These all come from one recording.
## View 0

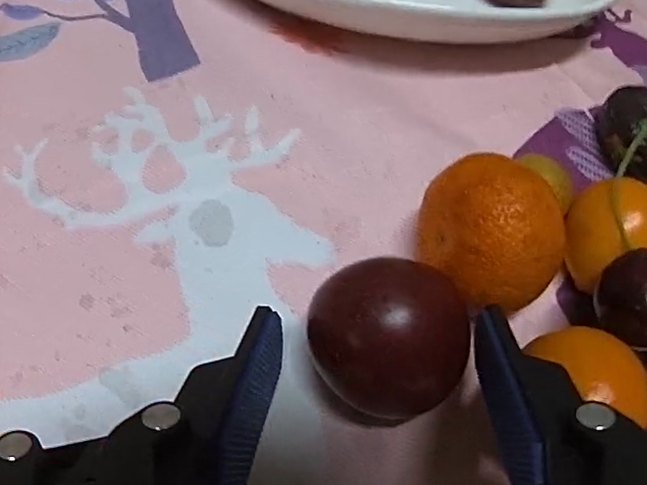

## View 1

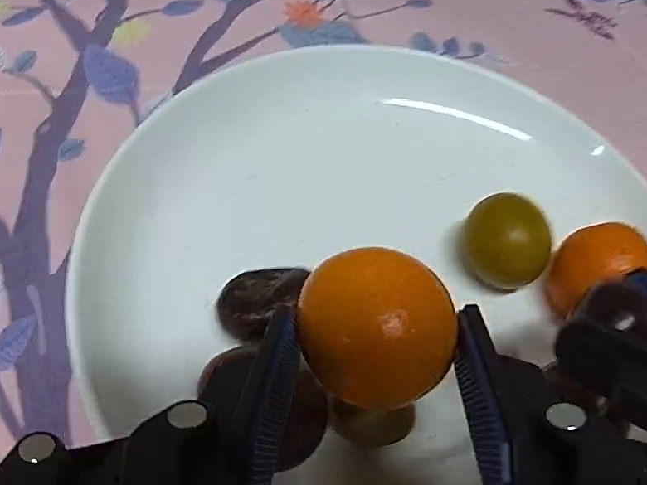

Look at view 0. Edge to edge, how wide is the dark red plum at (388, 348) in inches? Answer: about 1.5 in
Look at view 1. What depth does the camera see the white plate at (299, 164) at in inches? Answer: about 8.9 in
